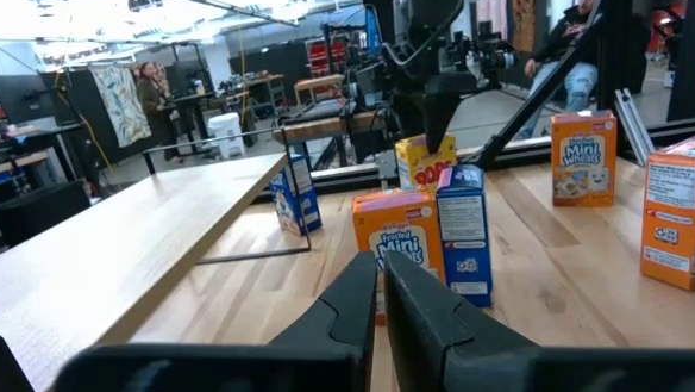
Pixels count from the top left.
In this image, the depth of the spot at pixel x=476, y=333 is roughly 6.2cm.
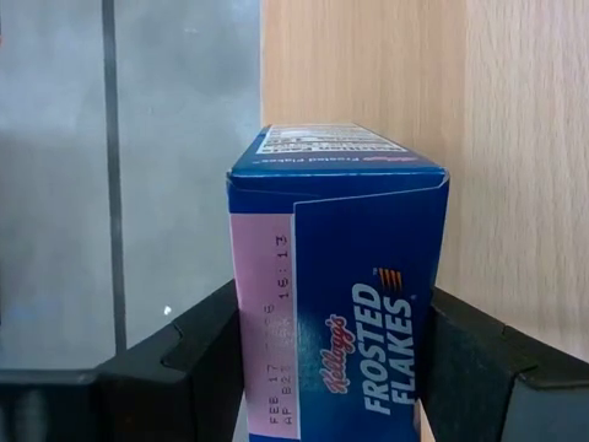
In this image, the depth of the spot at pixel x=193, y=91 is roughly 150.1cm.
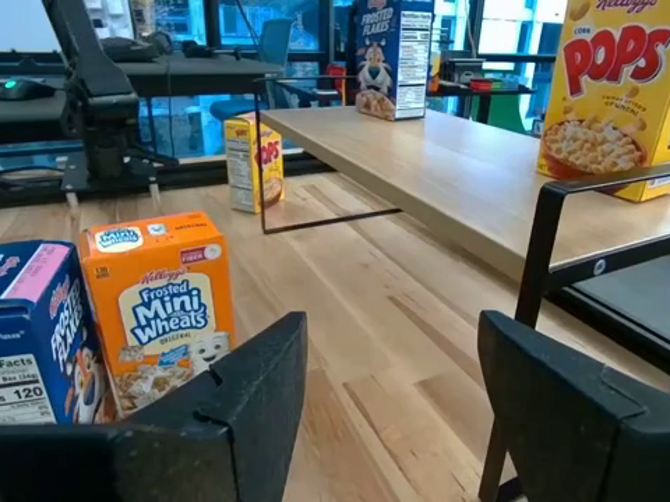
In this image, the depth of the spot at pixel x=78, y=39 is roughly 60.2cm.
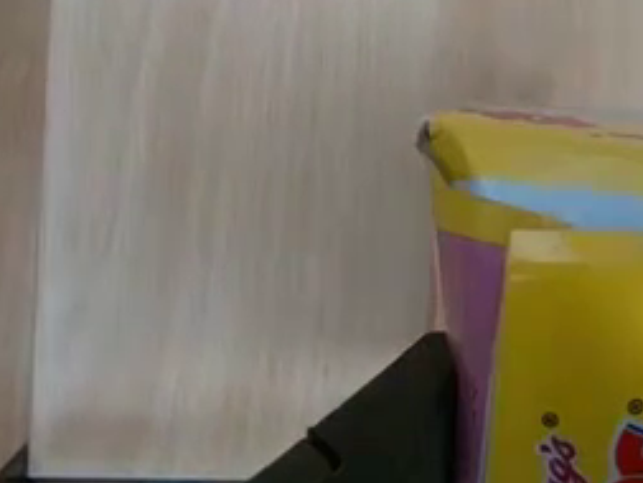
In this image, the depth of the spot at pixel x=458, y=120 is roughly 9.1cm.
